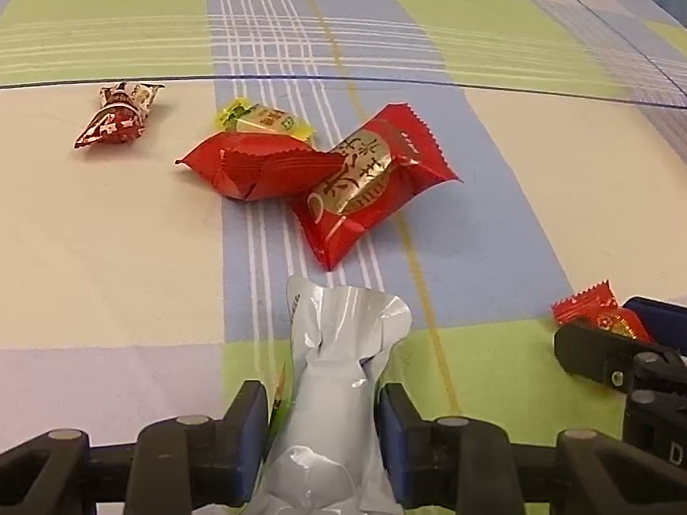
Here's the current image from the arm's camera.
If the image is split into two equal columns numbered 0 and 1 from the left, which holds the dark red candy near (119, 115), column 1 or column 0?
Column 0.
Should a rope on the dark red candy near (119, 115) be pulled rightwards to centre it in the frame?
Yes.
If the plain red packet near (255, 169) and the silver snack packet near (341, 385) were towed in a line straight toward the camera, would the silver snack packet near (341, 385) be in front?
Yes.
Would a right-to-left scan of this photo reach the plain red packet near (255, 169) before the big red packet near (373, 184)?
No.
With focus locked on the dark red candy near (119, 115), does the silver snack packet near (341, 385) sit behind the focus or in front of the focus?
In front of the focus.
